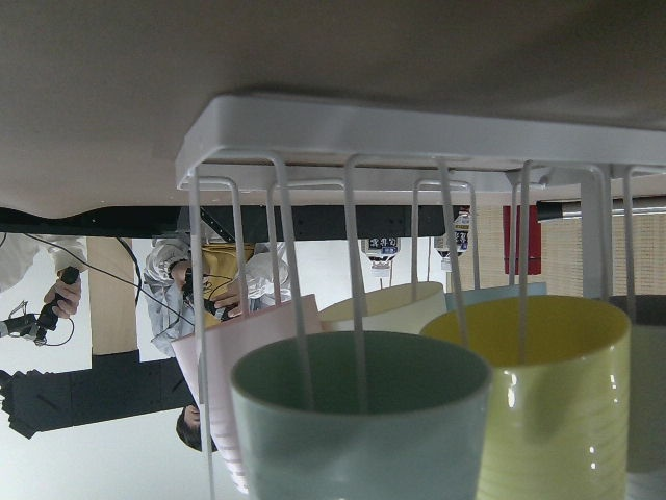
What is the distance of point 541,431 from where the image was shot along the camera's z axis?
159 millimetres

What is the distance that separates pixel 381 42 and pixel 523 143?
0.303 feet

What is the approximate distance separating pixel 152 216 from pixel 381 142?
0.499m

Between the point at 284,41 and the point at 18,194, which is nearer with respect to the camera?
the point at 284,41

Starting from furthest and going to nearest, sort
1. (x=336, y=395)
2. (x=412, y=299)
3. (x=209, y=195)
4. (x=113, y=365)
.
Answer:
(x=113, y=365) → (x=209, y=195) → (x=412, y=299) → (x=336, y=395)

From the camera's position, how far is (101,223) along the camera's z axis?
1.850ft

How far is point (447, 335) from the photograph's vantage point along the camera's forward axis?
20.6 centimetres

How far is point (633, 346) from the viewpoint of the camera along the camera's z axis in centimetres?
18.7

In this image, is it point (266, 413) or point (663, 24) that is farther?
point (266, 413)

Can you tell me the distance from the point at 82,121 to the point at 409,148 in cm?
10.7

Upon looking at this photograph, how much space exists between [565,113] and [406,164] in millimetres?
123

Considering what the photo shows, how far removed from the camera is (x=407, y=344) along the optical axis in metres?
0.173

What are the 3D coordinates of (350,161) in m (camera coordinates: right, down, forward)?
(0.006, -0.032, 0.172)

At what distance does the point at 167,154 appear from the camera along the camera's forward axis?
22.4cm

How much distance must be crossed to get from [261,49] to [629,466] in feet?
0.694

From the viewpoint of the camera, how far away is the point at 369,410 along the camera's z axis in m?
0.178

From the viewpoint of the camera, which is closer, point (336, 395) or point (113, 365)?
point (336, 395)

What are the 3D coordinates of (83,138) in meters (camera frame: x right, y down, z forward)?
(-0.095, -0.044, 0.183)

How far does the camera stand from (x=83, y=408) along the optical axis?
1055 millimetres

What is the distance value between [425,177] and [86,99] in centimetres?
21.2

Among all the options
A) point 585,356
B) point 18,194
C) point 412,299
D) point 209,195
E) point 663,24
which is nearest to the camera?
point 663,24

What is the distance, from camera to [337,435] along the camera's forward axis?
11.1 centimetres

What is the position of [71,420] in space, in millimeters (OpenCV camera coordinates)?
(-567, 362, 1043)
